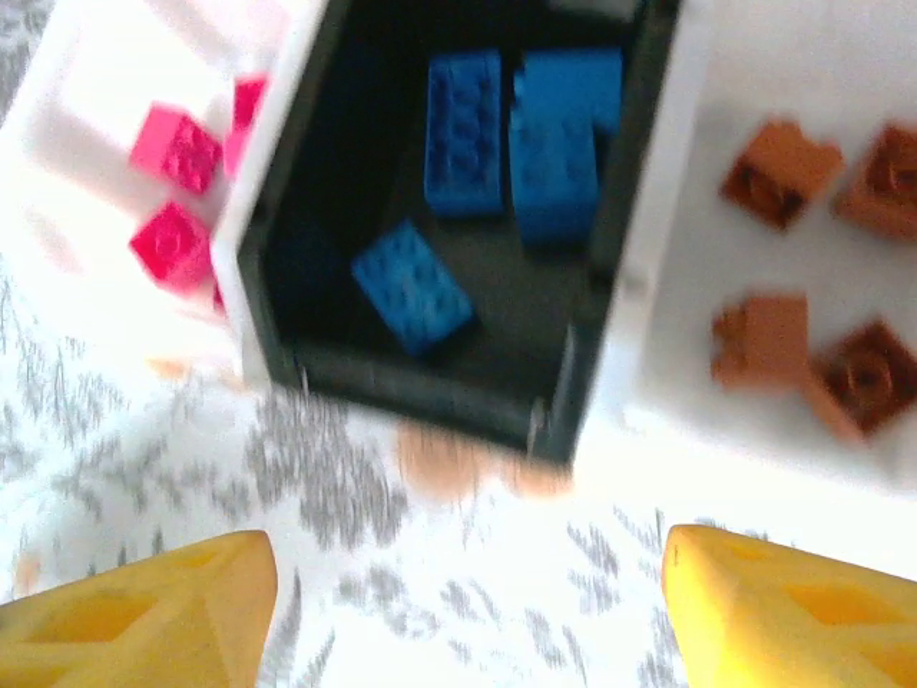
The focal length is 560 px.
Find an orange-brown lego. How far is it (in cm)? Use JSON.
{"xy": [784, 171], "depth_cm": 19.7}
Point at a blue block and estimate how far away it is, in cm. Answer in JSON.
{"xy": [411, 290], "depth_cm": 22.8}
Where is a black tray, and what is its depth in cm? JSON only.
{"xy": [367, 194], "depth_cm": 23.6}
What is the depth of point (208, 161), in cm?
27.7
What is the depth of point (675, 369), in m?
0.220
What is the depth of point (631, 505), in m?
0.217
